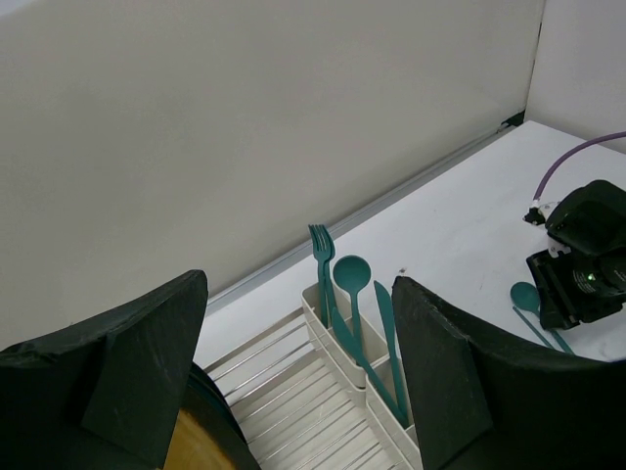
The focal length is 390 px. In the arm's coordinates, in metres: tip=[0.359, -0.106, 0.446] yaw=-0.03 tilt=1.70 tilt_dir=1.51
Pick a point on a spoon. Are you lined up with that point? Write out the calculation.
Spoon: at (350, 273)
Spot straight below the gripper: below the image
Error right in the image ≈ 0.004 m
Error up in the image ≈ 0.186 m
Image right, in the arm's axes = (cos(yaw), sin(yaw)) = (cos(-0.03), sin(-0.03)) = (1.000, -0.030)
Image up, in the arm's axes = (-sin(yaw), cos(yaw)) = (0.030, 1.000)
Move = error right · image right + error up · image up = 0.004 · (1.000, -0.030) + 0.186 · (0.030, 1.000) = (0.010, 0.186) m
New position = tip + move = (0.359, -0.106) + (0.010, 0.186) = (0.369, 0.080) m
Distance to move = √(0.010² + 0.186²) = 0.186 m
Lined up (within 0.02 m)? 0.186 ≥ 0.02, so no
